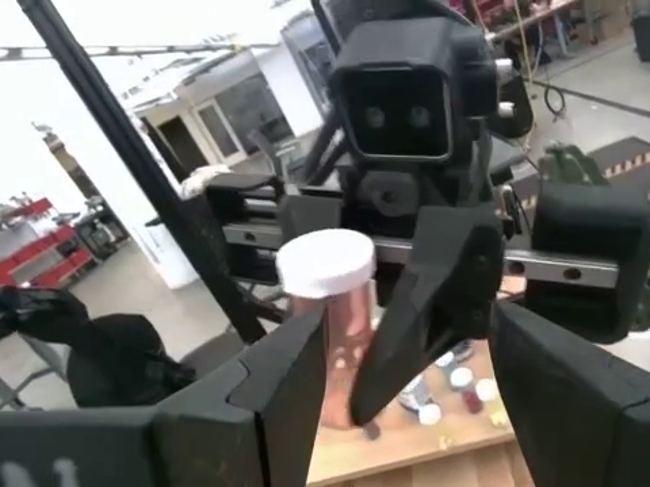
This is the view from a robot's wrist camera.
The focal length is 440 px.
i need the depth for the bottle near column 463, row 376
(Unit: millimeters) About 568 millimeters
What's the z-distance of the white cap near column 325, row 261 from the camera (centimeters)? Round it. About 12 centimeters
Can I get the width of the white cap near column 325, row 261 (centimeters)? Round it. About 3 centimeters
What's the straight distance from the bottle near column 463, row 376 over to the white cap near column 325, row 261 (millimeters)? About 497 millimeters
